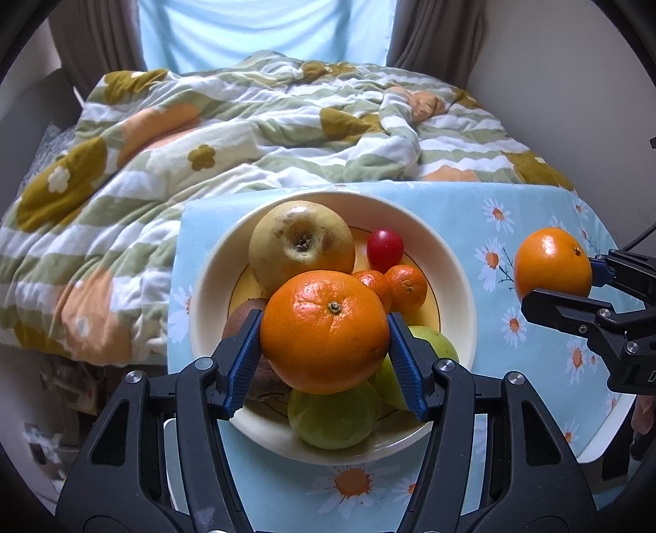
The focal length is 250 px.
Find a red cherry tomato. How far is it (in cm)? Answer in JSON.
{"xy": [383, 243], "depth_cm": 18.8}
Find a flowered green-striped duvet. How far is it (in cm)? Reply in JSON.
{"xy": [313, 134], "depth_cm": 57.2}
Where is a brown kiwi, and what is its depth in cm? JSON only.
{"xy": [265, 386], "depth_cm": 12.7}
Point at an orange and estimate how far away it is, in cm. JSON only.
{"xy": [324, 332], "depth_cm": 8.9}
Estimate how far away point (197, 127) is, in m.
0.564
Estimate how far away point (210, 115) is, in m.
0.601
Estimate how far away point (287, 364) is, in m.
0.089
